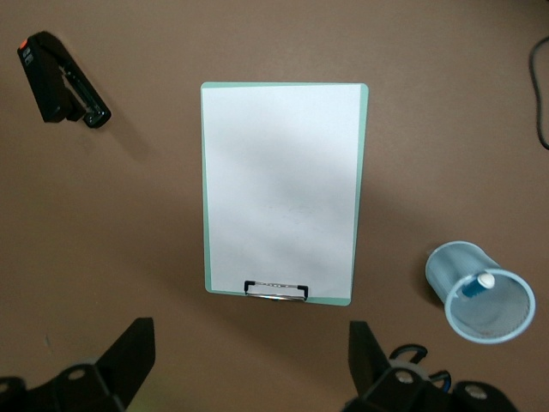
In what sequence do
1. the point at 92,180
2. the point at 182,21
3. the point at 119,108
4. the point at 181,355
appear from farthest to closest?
the point at 181,355
the point at 92,180
the point at 119,108
the point at 182,21

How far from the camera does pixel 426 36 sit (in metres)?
0.398

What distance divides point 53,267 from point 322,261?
0.452m

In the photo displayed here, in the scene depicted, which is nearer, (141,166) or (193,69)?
(193,69)

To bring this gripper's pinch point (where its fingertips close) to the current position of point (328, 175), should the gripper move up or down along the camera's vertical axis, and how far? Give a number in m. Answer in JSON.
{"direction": "up", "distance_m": 0.103}

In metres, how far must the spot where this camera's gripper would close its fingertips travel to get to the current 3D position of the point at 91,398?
0.082

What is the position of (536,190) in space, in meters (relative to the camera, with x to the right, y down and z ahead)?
(0.328, -0.022, 0.415)

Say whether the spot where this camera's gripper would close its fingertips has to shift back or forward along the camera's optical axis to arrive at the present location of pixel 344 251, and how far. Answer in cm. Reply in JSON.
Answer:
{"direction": "forward", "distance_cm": 30.5}

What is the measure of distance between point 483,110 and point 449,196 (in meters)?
0.113

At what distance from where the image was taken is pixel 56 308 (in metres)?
0.575

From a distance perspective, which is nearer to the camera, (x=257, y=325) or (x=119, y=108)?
(x=119, y=108)

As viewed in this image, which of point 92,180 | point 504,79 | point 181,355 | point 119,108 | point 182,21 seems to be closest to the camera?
point 504,79

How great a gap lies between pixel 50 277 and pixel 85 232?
117mm

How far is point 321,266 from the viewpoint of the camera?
0.480 m

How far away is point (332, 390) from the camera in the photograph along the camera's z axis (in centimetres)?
52.4

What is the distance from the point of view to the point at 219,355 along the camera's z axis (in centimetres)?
54.3

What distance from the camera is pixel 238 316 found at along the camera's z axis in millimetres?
522

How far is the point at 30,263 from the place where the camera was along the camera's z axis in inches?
22.17

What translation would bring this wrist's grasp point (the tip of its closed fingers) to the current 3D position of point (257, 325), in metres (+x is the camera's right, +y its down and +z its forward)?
(-0.019, 0.125, 0.356)

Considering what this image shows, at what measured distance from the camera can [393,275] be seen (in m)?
0.468

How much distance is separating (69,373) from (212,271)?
1.340 ft

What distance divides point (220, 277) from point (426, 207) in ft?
1.030

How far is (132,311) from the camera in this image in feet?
1.807

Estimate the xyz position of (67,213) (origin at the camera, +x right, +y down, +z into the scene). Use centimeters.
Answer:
(-33.7, 0.9, 53.0)

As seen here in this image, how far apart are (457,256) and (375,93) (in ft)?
0.748

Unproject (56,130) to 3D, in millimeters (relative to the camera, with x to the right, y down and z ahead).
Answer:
(-336, -118, 501)
